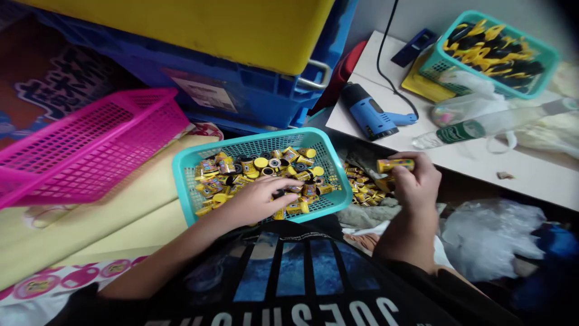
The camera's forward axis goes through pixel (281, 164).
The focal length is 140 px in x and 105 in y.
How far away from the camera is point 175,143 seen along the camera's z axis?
380 mm

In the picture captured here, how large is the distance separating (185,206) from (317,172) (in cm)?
30.8

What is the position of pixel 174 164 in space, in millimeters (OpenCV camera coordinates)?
(-221, 1, 293)

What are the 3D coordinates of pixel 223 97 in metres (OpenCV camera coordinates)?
(-0.119, -0.185, 0.295)

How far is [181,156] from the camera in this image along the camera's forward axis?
0.296 meters

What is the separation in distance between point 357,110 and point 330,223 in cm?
43.9

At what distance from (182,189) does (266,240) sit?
21.7 cm

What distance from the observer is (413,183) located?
199 millimetres

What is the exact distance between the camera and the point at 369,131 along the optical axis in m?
0.405

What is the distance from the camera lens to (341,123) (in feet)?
1.430

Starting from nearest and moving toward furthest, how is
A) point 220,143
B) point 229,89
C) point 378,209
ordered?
point 229,89 → point 220,143 → point 378,209

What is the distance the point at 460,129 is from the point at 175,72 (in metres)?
0.650

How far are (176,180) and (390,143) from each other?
2.006ft

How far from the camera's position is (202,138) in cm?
41.2

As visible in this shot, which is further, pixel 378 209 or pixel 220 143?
pixel 378 209

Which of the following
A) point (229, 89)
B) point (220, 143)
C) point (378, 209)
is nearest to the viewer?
point (229, 89)

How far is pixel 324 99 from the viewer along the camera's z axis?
2.349 feet

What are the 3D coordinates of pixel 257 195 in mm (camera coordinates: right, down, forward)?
(-33, 56, 197)

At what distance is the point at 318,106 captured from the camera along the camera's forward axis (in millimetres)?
710

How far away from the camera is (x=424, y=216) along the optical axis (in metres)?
0.214

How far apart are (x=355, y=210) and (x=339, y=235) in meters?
0.161
